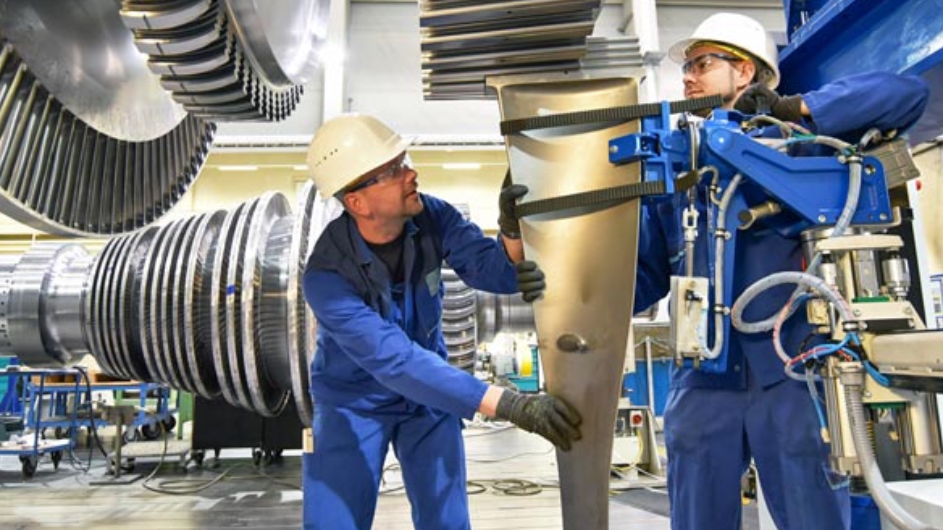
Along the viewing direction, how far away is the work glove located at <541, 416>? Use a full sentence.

The photo places the work glove located at <541, 416> at a depth of 1.79 m.

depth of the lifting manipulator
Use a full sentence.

Looking through the camera, the lifting manipulator is about 1.87 m away.

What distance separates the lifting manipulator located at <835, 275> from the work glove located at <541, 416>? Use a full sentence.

The distance of the lifting manipulator located at <835, 275> from the work glove located at <541, 416> is about 0.78 m.

